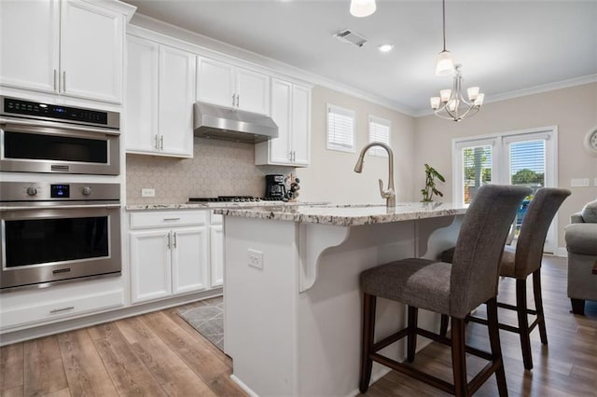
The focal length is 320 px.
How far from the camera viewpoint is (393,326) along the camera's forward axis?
1.83 metres

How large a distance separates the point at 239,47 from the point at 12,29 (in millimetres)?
2132

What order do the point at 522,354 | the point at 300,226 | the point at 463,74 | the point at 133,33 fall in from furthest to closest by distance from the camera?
1. the point at 463,74
2. the point at 133,33
3. the point at 522,354
4. the point at 300,226

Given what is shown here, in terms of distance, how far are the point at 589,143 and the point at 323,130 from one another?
3936mm

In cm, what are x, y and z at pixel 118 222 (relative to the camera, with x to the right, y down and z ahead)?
(-144, 19, 256)

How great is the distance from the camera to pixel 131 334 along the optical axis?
7.68ft

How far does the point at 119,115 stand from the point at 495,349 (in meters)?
2.93

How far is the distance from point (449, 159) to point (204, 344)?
574 centimetres

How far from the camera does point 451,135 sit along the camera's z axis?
623 centimetres

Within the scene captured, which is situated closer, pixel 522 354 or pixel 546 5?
pixel 522 354

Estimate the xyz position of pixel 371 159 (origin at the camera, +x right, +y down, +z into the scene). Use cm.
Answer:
(134, -71, 584)

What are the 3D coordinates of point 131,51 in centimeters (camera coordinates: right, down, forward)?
(-150, -132, 286)

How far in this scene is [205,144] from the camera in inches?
144

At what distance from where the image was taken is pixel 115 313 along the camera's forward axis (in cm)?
263

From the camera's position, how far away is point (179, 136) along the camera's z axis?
3.13 metres

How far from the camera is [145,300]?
8.93 ft

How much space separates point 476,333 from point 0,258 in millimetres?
3306

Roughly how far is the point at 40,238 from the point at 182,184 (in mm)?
1422

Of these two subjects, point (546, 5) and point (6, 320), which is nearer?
point (6, 320)

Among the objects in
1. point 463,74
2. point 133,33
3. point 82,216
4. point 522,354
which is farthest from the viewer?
point 463,74

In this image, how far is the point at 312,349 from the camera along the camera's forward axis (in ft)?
4.58

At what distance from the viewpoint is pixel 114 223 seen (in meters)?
2.54
